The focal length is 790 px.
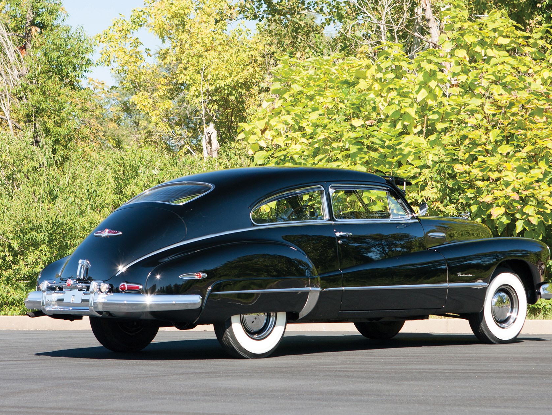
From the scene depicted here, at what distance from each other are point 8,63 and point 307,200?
874 inches

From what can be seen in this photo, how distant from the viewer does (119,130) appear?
6039 cm

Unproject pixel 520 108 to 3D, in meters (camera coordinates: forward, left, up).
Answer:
(12.05, -3.76, 1.52)

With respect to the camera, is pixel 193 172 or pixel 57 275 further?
pixel 193 172

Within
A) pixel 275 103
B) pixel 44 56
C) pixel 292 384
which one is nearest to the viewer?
pixel 292 384

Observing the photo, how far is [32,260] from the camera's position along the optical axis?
496 inches

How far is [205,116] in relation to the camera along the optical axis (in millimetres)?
41367

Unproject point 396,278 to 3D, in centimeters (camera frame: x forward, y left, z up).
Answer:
(771, -118, -70)

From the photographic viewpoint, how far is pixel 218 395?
5.09 meters

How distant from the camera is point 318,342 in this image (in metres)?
9.23

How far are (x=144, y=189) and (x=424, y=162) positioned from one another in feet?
16.4

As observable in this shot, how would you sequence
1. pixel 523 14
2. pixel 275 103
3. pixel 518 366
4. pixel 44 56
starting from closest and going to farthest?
pixel 518 366 → pixel 275 103 → pixel 523 14 → pixel 44 56

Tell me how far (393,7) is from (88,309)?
20.8 metres

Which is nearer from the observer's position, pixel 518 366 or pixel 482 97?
pixel 518 366

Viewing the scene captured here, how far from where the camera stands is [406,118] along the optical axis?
39.0 feet

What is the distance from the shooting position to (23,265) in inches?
498

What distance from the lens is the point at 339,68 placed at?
13.1 meters

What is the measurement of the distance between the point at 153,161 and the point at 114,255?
304 inches

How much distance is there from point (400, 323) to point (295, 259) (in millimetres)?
2951

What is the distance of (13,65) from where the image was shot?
26.5 meters

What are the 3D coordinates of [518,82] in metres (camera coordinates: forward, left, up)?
(11.71, -3.62, 1.87)

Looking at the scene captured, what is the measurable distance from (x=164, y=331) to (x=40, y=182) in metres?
4.08

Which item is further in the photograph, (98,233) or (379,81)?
(379,81)
